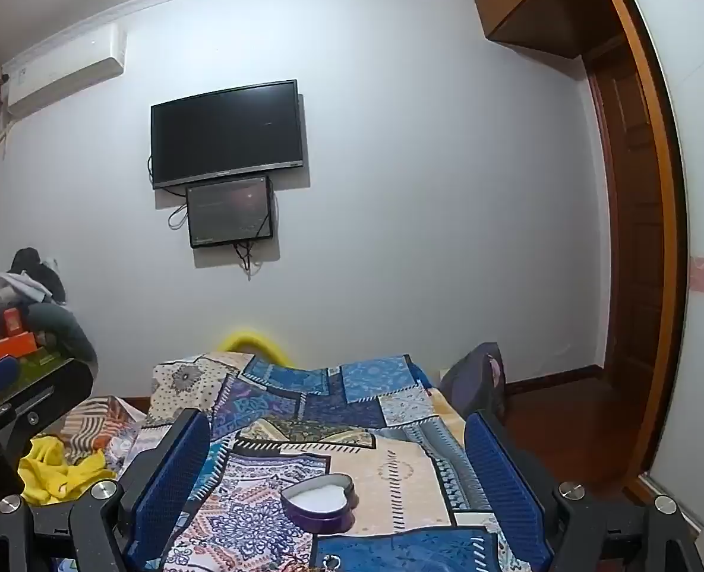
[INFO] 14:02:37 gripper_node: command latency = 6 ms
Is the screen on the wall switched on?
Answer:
No, it's dark.
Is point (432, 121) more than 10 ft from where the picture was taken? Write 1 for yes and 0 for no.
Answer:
0
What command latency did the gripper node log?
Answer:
The logged command latency was 6 ms.
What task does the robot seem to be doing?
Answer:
It seems to be getting ready to handle something on the patterned cloth, though the exact task isn't clear.
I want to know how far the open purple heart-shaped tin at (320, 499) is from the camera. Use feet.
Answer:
The camera is separated from the open purple heart-shaped tin at (320, 499) by 1.4 ft.
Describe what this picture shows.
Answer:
Two black and blue grippers reach over a patchwork-patterned cloth holding a purple heart-shaped container, in a room with a wall-mounted screen, an air conditioner and a wooden door.
